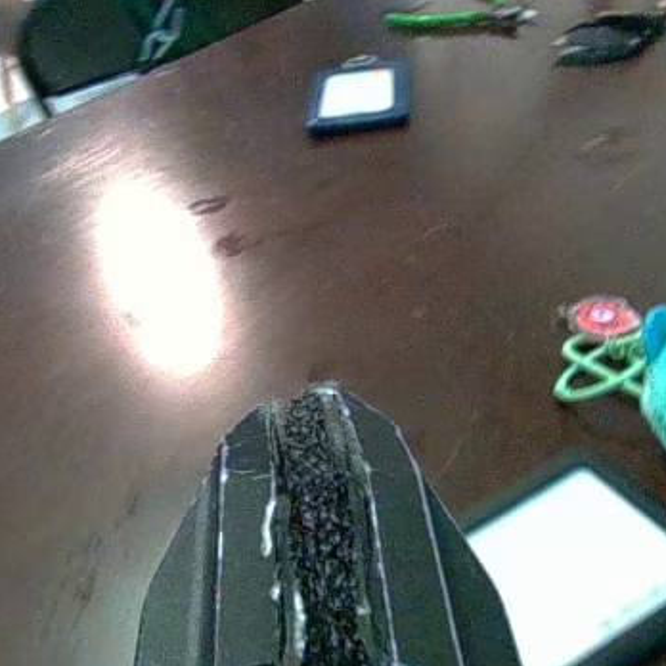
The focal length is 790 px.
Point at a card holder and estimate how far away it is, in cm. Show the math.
Location: (584, 565)
Opposite edges: (532, 480), (650, 659)
Size in pixels = √((650 - 532)² + (659 - 480)²) = 214 px
Real size ≈ 5.8 cm
Depth = focal length × real size / size in pixels = 790 × 5.8 / 214 = 21.4 cm
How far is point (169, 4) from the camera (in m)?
0.958
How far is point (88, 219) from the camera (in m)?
0.510
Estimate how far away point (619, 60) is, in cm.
48.5
